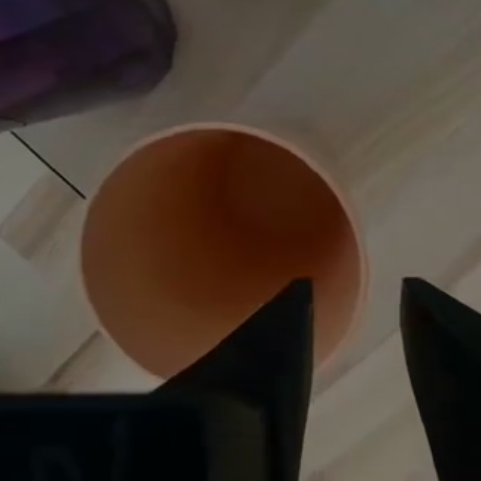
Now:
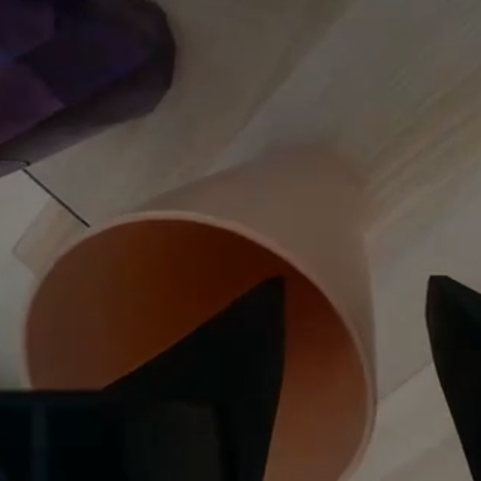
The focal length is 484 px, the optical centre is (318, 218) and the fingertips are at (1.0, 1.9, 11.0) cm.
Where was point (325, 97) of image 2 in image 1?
[308, 81]
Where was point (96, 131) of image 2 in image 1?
[99, 105]
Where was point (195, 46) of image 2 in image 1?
[195, 35]
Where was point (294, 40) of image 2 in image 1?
[283, 32]
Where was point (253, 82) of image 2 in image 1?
[246, 67]
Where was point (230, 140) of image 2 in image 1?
[223, 118]
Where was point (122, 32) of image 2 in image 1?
[141, 13]
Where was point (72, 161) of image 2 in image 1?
[69, 135]
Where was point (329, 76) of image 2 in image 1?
[312, 64]
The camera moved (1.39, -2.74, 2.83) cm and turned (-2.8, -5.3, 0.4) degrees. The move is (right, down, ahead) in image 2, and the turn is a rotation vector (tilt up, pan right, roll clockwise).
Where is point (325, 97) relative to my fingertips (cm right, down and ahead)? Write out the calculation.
In image 1: (308, 81)
Lens distortion: small
With the camera's turn undone = (308, 81) rotated by (2.8, 5.3, -0.4) degrees = (352, 55)
Disparity in y = 55 - 97 = -42 px
Pixels from centre = 55 - 218 = -163 px
Depth = (focal length * move down - pixels from centre * move ahead) / disparity = (484 * (-2.74) - (-163) * 2.83) / (-42) = (-1326.16 - (-461.29)) / (-42) = -864.87 / (-42) = 20.6 cm
Right of the camera = (x - centre x) * depth / focal length = (325 - 318) * 20.6 / 484 = 0.3 cm
Down from the camera = (y - centre y) * depth / focal length = (97 - 218) * 20.6 / 484 = -5.2 cm
Offset = (right, down, depth) - fingertips = (0.3, -5.2, 20.6) - (1.0, 1.9, 11.0) = (-0.7, -7.1, 9.6) cm
Between the fingers? no
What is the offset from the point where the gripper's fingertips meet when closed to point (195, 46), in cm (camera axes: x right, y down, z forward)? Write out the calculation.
In image 1: (195, 35)
Lens distortion: small
With the camera's turn undone = (195, 35) rotated by (2.8, 5.3, -0.4) degrees = (238, 12)
Disparity in x = 238 - 195 = 43 px
Pixels from centre = 238 - 318 = -80 px
Depth = (focal length * move right - pixels from centre * move ahead) / disparity = (484 * 1.39 - (-80) * 2.83) / 43 = (672.76 - (-226.4)) / 43 = 899.16 / 43 = 20.9 cm
Right of the camera = (x - centre x) * depth / focal length = (195 - 318) * 20.9 / 484 = -5.3 cm
Down from the camera = (y - centre y) * depth / focal length = (46 - 218) * 20.9 / 484 = -7.4 cm
Offset = (right, down, depth) - fingertips = (-5.3, -7.4, 20.9) - (1.0, 1.9, 11.0) = (-6.3, -9.3, 9.9) cm
Between the fingers? no
